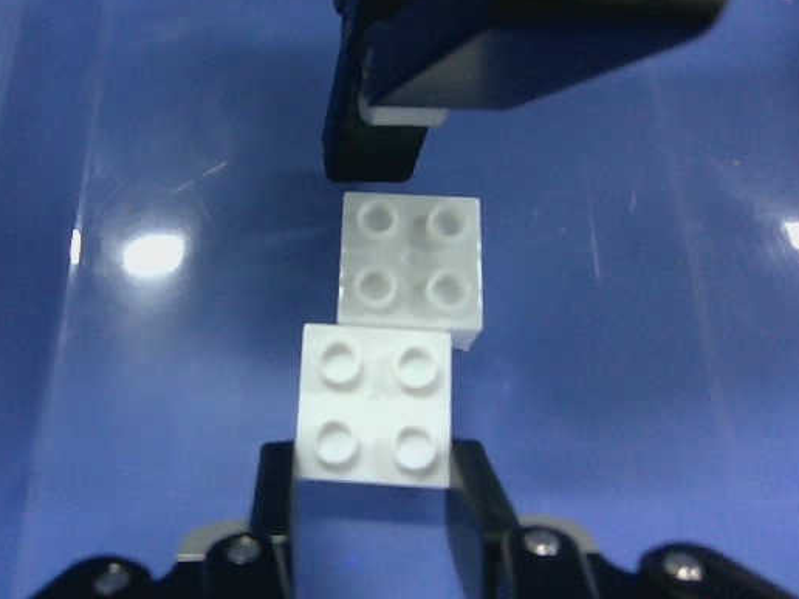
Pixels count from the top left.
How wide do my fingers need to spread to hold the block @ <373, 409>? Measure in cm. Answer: 3.1cm.
